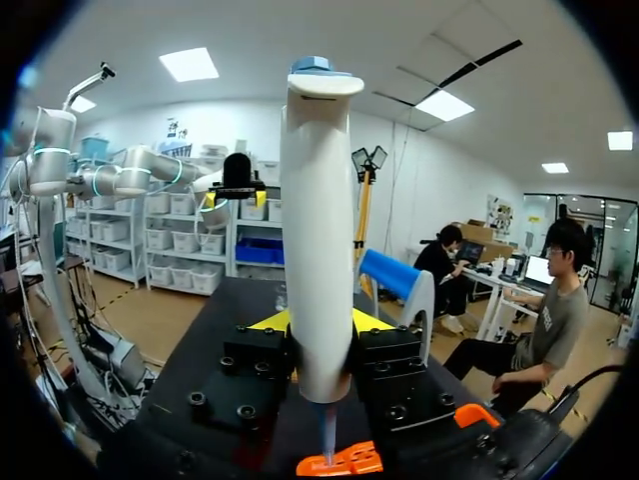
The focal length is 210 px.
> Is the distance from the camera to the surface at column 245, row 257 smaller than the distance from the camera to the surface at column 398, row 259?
Yes
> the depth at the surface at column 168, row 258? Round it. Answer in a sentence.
Looking through the camera, the surface at column 168, row 258 is about 218 cm away.
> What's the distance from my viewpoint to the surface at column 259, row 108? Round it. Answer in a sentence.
The camera depth at the surface at column 259, row 108 is 241 cm.
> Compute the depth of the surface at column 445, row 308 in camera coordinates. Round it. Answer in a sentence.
Measured from the camera, the surface at column 445, row 308 is 171 cm away.
